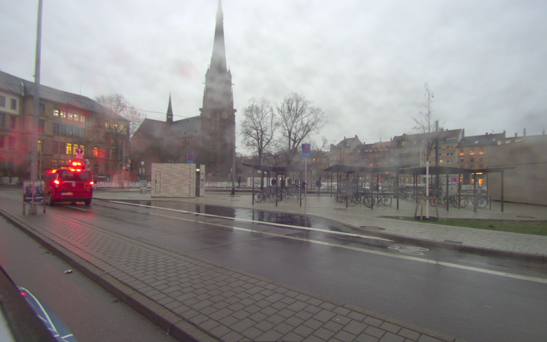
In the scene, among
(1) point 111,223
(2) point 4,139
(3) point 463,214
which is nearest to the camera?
(1) point 111,223

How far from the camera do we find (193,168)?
23.2m

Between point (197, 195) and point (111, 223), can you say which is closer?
point (111, 223)

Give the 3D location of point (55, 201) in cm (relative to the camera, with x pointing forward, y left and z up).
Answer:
(1504, 1128, -160)

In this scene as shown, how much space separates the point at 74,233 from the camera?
696 cm

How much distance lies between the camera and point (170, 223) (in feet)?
75.7

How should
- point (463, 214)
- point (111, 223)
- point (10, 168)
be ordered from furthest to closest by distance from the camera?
point (10, 168) > point (463, 214) > point (111, 223)

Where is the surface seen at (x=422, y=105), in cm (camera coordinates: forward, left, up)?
(1261, -682, 277)

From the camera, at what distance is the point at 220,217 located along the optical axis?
39.8 ft

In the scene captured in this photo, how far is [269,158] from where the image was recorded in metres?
74.1

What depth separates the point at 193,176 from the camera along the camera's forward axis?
2323 centimetres

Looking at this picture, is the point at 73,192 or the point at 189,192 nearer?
the point at 73,192

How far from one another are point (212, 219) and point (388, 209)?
1112 cm

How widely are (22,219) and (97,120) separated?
6589 cm

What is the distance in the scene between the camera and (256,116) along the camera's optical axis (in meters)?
69.2

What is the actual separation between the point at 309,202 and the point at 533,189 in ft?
51.6

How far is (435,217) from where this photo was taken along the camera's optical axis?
12559 mm

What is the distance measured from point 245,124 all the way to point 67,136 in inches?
1863

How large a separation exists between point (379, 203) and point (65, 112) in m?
81.6

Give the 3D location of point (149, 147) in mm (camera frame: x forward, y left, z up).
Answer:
(66277, 27944, 5075)

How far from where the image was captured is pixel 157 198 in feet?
77.1

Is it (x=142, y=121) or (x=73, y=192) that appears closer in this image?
(x=73, y=192)

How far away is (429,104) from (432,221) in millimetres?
4979
